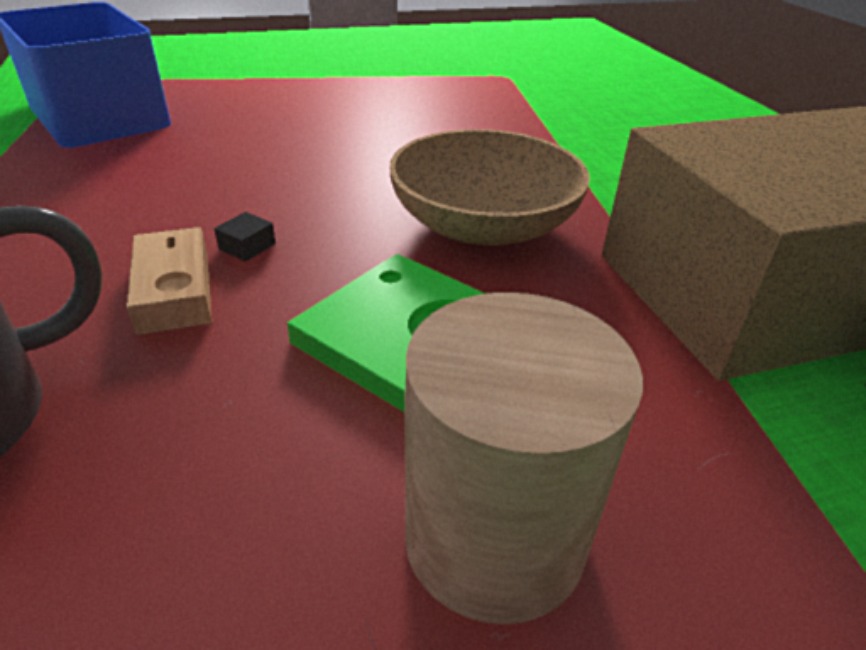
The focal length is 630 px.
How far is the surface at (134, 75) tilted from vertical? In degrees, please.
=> 0 degrees
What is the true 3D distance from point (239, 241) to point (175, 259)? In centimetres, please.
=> 4 centimetres
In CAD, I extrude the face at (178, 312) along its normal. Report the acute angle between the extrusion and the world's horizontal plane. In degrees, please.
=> 0 degrees
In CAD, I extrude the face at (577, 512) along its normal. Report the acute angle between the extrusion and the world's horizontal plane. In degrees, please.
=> 0 degrees
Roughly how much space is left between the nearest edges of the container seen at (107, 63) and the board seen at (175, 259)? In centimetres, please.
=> 17 centimetres
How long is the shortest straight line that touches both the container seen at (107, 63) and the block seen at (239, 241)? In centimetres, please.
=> 18 centimetres
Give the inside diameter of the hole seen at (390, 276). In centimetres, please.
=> 1 centimetre
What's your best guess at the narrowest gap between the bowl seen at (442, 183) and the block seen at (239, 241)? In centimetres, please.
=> 7 centimetres
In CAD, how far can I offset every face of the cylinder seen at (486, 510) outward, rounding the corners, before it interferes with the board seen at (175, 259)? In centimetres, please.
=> 13 centimetres
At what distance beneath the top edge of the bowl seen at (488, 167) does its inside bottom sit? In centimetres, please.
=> 3 centimetres
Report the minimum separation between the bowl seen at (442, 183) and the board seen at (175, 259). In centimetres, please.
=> 10 centimetres
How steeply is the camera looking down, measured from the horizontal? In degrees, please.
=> 39 degrees
